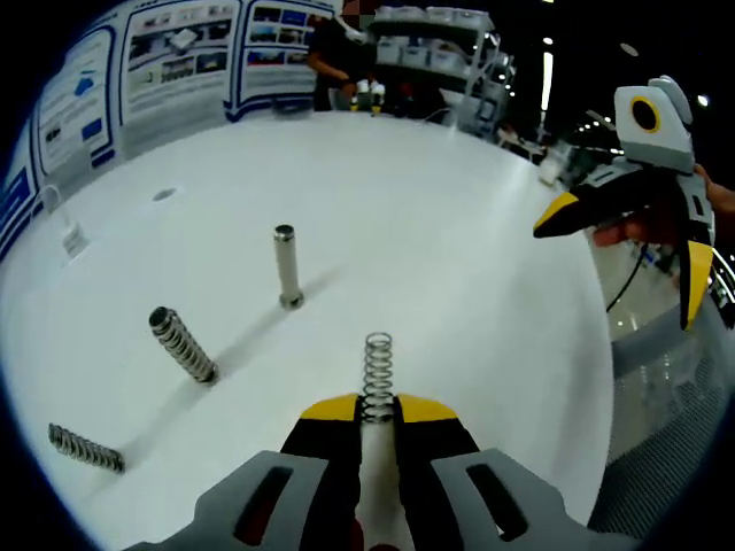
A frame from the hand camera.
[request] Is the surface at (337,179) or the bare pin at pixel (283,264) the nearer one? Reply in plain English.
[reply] Comparing the surface at (337,179) and the bare pin at pixel (283,264), the smaller distance from the camera belongs to the bare pin at pixel (283,264).
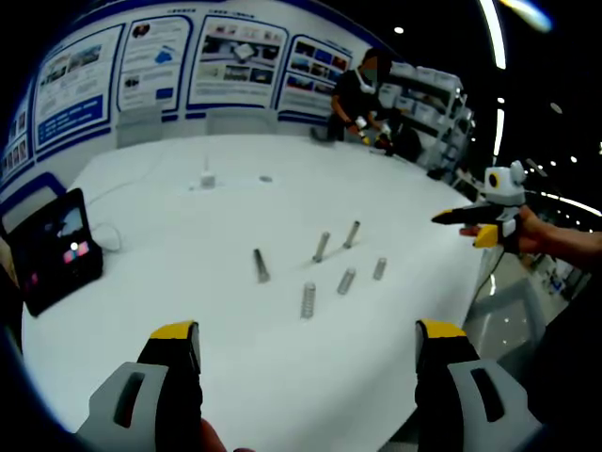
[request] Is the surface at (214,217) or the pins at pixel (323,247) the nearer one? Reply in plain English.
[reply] Comparing the surface at (214,217) and the pins at pixel (323,247), the smaller distance from the camera belongs to the pins at pixel (323,247).
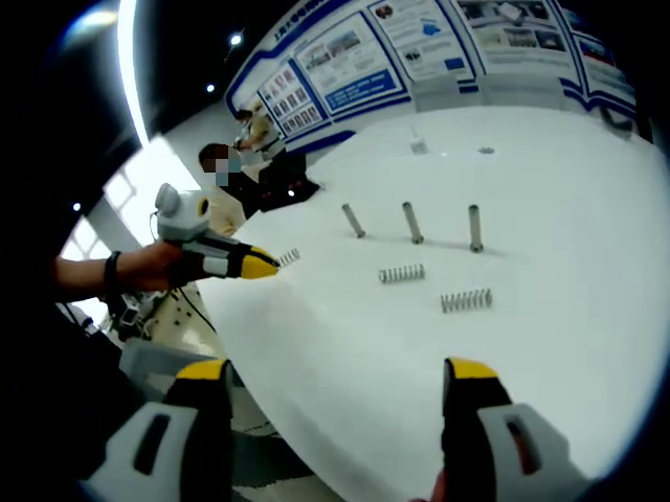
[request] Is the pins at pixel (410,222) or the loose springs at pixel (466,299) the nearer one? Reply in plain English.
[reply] Comparing the pins at pixel (410,222) and the loose springs at pixel (466,299), the smaller distance from the camera belongs to the loose springs.
